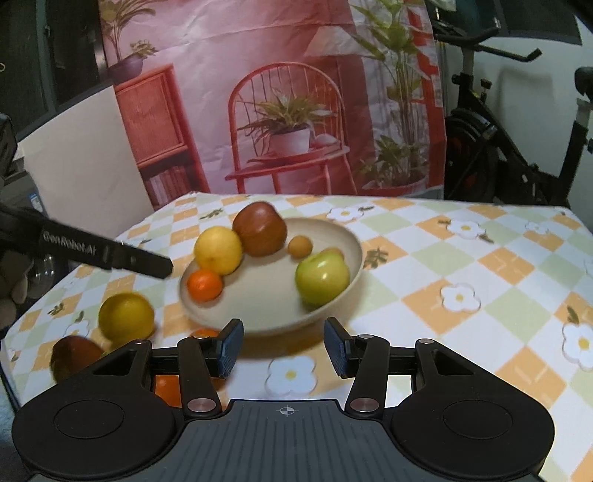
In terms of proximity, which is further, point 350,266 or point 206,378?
point 350,266

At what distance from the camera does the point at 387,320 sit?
0.215m

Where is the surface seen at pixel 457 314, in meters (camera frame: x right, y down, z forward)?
(0.147, 0.047, 0.198)

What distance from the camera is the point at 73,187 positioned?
976 mm

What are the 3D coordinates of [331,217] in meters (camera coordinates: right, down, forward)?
(0.069, -0.061, 0.401)

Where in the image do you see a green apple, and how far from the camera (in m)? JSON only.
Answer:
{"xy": [322, 278], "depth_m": 0.224}

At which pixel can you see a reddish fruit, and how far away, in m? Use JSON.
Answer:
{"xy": [74, 356], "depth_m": 0.171}

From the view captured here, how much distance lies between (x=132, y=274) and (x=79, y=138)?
1022 mm

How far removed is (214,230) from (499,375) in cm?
30.2

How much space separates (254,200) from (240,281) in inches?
10.97

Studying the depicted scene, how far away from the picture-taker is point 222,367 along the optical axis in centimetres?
9.8

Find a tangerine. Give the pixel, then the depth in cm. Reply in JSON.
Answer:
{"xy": [205, 284], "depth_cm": 26.8}

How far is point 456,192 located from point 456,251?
1.128 metres

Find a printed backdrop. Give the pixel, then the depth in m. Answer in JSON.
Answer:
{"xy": [278, 111], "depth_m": 0.824}

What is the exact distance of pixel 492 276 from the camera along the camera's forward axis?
220 mm

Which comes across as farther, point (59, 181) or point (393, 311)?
point (59, 181)

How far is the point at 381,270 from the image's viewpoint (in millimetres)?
274

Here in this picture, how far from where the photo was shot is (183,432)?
45 millimetres

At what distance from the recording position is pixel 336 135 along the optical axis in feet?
2.996

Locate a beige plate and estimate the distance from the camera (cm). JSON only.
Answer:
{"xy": [259, 297], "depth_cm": 27.1}

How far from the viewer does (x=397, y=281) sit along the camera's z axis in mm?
253

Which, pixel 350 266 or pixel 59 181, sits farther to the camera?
pixel 59 181

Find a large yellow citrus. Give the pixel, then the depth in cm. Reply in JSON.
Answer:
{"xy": [218, 250], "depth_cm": 28.4}
